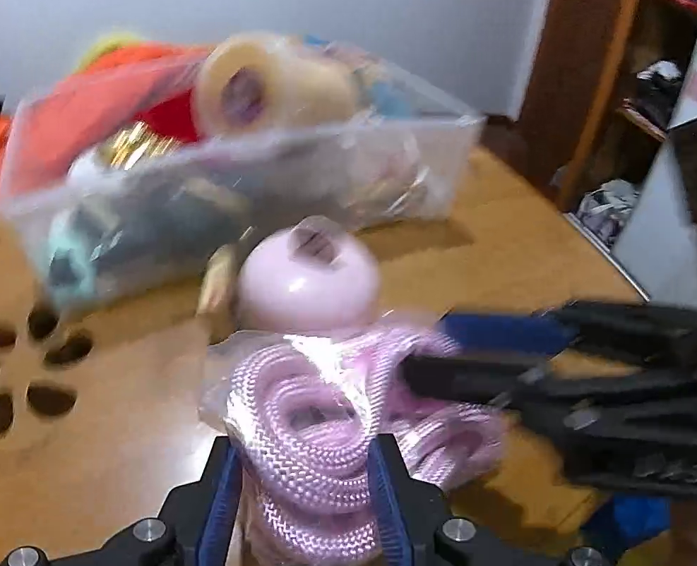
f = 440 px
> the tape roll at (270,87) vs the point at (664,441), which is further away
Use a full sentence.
Comparing the tape roll at (270,87) with the point at (664,441), the object at greater depth is the tape roll at (270,87).
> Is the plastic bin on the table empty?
No, it's full of items.
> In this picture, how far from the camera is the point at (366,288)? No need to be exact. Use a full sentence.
The point at (366,288) appears at a camera distance of 18 centimetres.
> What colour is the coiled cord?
Light pink.
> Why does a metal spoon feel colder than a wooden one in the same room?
Metal conducts heat away from your hand faster than wood does.
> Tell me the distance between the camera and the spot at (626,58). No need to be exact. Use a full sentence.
Along the camera's viewing axis, the spot at (626,58) is 110 centimetres out.
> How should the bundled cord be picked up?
Grip the whole bundle gently so it doesn't unravel.
